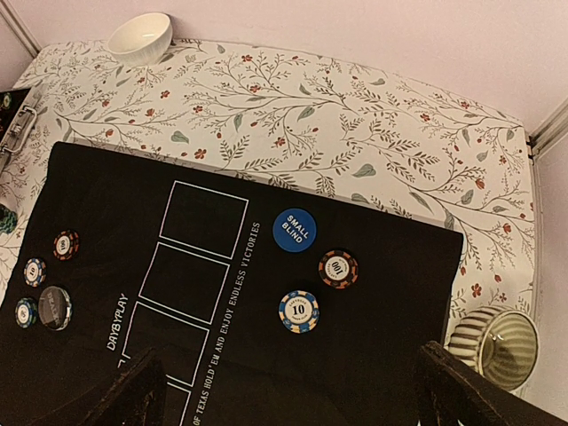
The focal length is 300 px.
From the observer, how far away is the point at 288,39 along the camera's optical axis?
439mm

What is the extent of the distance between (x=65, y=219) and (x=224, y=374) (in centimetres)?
30.6

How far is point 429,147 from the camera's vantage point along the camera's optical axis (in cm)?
38.4

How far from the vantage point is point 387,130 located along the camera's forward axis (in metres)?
0.395

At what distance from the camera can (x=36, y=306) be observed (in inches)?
12.24

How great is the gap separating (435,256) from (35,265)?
1.740 ft

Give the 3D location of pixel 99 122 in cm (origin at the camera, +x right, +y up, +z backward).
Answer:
(-30.6, 14.6, -42.0)

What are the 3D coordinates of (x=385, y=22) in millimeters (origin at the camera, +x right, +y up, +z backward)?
(142, 269, -357)

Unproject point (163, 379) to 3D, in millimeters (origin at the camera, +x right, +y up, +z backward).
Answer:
(-45, -63, -95)

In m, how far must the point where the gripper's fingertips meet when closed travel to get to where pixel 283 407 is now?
0.239

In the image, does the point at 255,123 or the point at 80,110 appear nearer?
the point at 255,123

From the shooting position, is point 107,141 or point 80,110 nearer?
point 107,141

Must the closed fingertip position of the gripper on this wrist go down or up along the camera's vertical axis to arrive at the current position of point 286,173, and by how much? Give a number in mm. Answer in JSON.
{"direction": "up", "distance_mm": 99}

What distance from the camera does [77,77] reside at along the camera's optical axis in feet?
1.543

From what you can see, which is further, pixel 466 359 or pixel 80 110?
pixel 80 110

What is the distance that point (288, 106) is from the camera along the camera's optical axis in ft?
1.352

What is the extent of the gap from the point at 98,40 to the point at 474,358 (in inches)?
33.29

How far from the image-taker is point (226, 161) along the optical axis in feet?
1.255

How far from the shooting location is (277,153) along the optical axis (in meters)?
0.385

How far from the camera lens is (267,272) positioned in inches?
12.93

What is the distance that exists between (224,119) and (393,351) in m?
0.367

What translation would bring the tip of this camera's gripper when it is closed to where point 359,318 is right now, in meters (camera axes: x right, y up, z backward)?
(0.079, -0.063, -0.214)

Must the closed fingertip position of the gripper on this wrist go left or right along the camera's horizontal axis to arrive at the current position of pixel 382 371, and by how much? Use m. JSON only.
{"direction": "right", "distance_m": 0.103}

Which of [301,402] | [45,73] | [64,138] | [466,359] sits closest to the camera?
[466,359]

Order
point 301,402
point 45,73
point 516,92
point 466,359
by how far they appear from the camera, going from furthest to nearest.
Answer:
point 45,73 > point 516,92 > point 301,402 > point 466,359

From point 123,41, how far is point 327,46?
1.188 feet

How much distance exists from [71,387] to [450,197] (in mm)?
555
